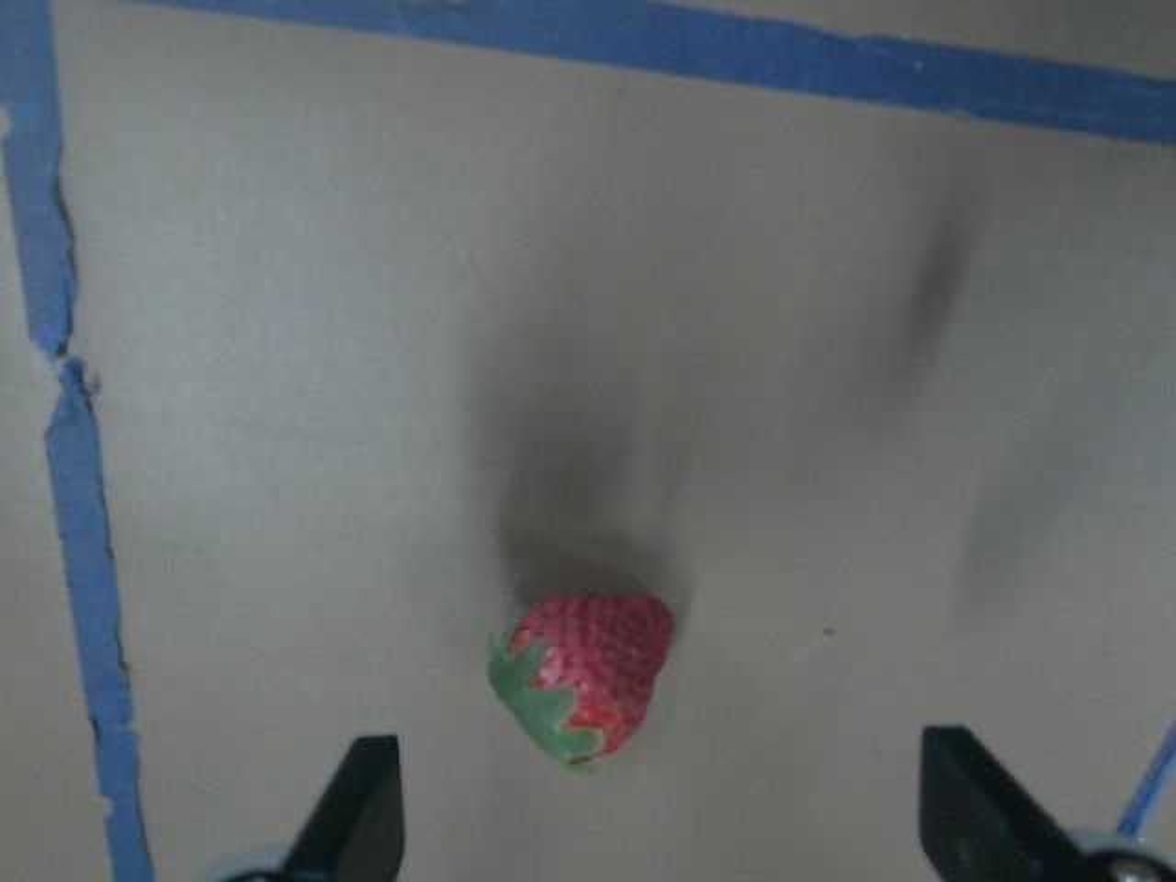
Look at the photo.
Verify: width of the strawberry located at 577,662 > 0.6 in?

yes

